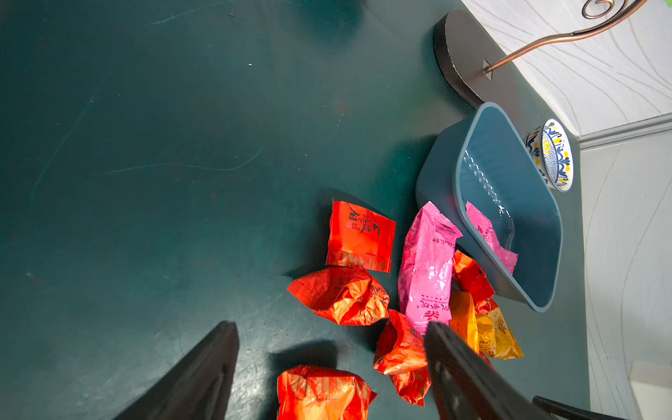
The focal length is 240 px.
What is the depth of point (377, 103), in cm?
27.6
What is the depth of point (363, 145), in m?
0.259
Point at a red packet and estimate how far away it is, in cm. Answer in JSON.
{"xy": [362, 231], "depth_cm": 22.4}
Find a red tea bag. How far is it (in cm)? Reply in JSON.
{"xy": [400, 356], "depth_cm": 20.0}
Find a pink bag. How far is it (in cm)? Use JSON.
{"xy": [425, 273], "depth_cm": 22.7}
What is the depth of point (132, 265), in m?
0.154
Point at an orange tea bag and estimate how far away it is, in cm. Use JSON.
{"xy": [344, 295], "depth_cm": 17.9}
